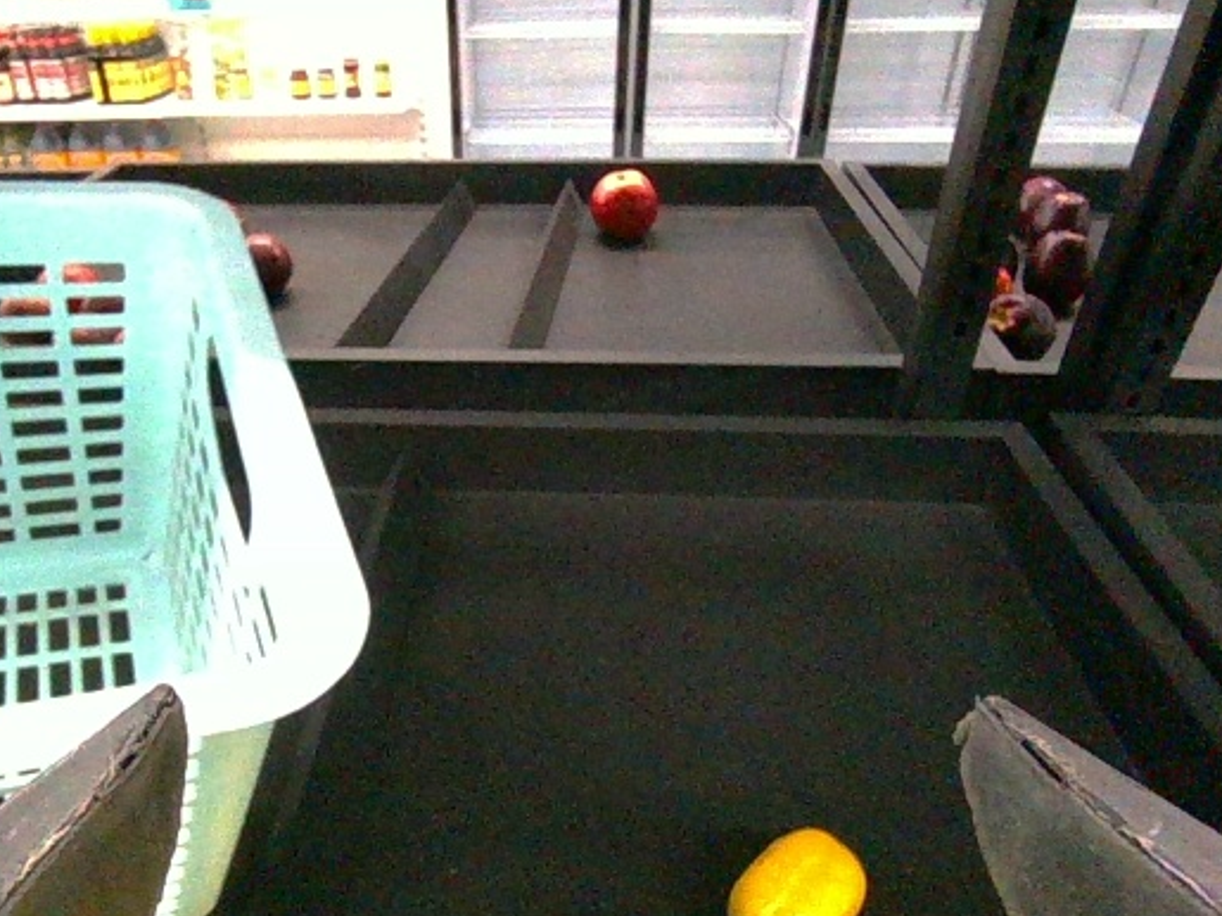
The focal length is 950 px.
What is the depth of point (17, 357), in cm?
41.4
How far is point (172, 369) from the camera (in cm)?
43.2
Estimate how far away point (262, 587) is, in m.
0.278
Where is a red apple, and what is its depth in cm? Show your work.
Location: (627, 202)
Edge pixels: (624, 169), (624, 247)
Apparent span = 247 − 169 = 78 px
True span ≈ 10.9 cm
Distance from the camera = focal length × true span / apparent span = 950 × 10.9 / 78 = 132.8 cm
